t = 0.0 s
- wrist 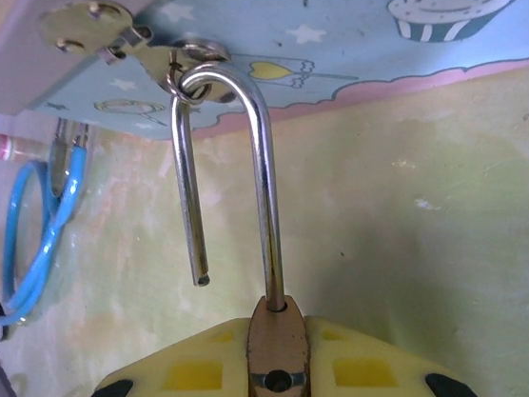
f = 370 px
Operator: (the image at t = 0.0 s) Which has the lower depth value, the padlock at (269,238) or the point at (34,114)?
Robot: padlock at (269,238)
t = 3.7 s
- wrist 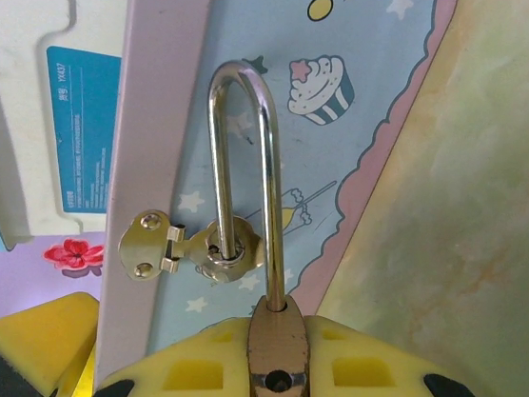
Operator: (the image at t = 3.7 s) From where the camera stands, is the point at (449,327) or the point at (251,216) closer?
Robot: point at (449,327)
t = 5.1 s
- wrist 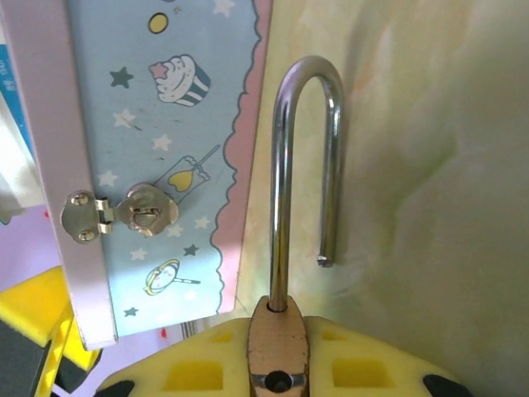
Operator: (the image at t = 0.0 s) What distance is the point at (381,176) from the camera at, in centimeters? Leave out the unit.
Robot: 9.2
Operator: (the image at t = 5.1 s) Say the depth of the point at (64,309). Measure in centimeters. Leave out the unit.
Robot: 18.2
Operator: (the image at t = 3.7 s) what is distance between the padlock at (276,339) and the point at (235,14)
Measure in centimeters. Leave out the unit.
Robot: 7.1
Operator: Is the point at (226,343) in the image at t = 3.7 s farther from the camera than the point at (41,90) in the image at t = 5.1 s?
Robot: nope
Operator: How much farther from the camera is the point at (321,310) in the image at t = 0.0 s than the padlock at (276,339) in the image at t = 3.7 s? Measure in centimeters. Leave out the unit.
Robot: 2.4
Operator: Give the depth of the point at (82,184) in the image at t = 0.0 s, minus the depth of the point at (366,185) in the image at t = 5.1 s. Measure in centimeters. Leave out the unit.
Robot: 15.9
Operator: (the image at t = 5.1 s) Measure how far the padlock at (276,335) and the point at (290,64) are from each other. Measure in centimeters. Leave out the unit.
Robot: 7.6
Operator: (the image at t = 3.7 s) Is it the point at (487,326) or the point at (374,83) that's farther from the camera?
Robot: point at (374,83)
